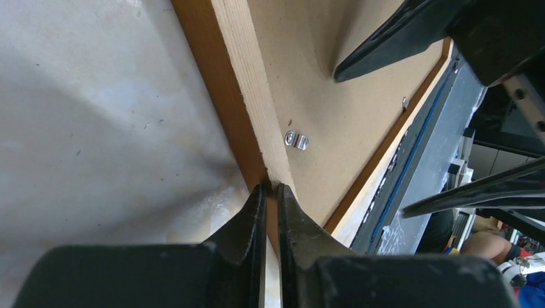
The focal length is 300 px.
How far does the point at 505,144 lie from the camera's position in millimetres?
3864

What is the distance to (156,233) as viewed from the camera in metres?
0.123

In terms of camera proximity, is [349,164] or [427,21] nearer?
[427,21]

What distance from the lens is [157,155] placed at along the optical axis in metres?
0.112

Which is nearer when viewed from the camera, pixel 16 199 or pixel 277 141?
pixel 16 199

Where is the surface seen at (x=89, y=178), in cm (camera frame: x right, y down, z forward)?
(-5.8, 0.8, 9.5)

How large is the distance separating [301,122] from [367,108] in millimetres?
90

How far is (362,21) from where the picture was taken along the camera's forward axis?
0.186 metres

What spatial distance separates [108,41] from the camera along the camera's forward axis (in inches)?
3.46

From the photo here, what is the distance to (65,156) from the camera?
0.289 feet

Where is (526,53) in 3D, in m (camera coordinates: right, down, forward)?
(0.121, -0.048, 0.141)

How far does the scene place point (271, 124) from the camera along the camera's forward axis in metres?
0.128

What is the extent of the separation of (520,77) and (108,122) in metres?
0.193

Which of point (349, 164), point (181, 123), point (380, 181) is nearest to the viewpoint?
point (181, 123)

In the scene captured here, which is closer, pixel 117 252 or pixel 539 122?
pixel 117 252

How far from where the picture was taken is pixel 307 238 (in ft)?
0.279

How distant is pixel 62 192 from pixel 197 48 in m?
0.064

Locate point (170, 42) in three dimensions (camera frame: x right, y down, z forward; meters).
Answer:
(-0.035, -0.038, 0.103)

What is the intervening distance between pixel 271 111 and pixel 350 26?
0.089 meters

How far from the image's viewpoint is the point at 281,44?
0.134 metres

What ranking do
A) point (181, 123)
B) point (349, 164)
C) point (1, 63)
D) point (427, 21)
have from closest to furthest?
1. point (1, 63)
2. point (181, 123)
3. point (427, 21)
4. point (349, 164)

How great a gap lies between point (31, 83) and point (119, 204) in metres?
0.047

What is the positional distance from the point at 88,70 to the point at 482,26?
7.12 inches
